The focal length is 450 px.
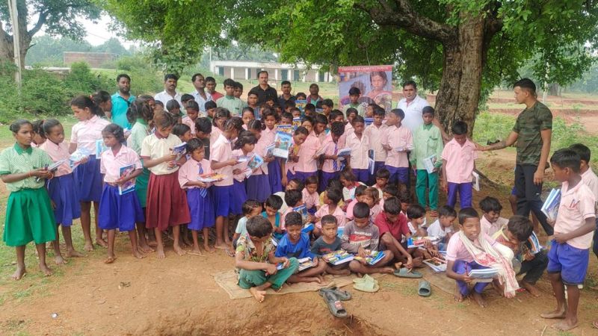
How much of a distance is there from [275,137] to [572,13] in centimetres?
369

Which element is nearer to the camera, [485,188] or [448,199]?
[448,199]

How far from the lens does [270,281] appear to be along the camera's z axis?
4.51m

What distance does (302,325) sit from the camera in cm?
432

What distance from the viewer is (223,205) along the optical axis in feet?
17.8

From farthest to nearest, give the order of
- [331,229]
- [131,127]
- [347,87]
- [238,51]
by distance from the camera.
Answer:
[238,51] → [347,87] → [131,127] → [331,229]

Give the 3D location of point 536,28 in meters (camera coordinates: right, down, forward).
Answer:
(2.63, -1.55, 4.94)

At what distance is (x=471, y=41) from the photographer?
7180 mm

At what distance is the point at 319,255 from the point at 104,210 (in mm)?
2427

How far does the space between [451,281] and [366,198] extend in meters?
1.32

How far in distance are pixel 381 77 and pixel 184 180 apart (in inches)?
160

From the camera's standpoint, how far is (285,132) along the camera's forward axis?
612 centimetres

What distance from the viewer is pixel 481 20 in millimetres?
6992

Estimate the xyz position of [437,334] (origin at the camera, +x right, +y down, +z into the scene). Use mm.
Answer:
(1214, 1463, 3906)

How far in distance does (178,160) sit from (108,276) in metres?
1.44

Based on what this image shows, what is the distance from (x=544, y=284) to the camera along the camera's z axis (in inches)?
190

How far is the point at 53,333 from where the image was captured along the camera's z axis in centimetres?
372

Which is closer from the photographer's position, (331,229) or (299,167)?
(331,229)

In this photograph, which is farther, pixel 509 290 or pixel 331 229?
pixel 331 229

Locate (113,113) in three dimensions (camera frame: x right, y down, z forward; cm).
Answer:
(-259, -77, 622)

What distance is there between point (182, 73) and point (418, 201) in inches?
277

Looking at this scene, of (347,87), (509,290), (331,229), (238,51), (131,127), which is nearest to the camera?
(509,290)

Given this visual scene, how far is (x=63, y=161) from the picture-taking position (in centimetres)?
469
